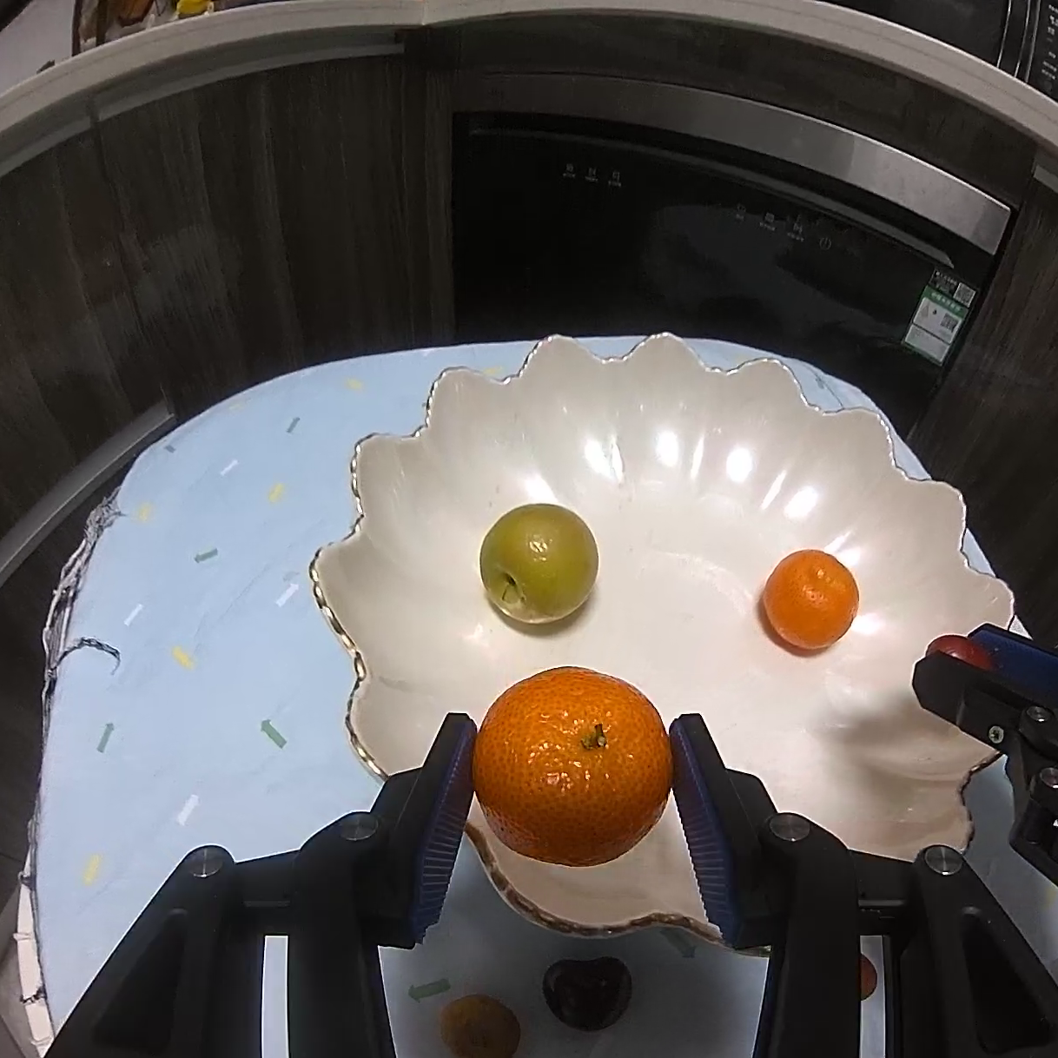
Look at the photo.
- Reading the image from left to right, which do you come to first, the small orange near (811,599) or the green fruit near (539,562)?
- the green fruit
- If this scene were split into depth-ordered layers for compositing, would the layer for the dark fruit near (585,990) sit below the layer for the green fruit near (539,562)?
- no
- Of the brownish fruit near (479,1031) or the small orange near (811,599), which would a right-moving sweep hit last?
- the small orange
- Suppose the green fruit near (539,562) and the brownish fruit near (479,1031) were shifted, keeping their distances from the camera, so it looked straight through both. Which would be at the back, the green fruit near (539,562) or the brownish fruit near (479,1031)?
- the green fruit
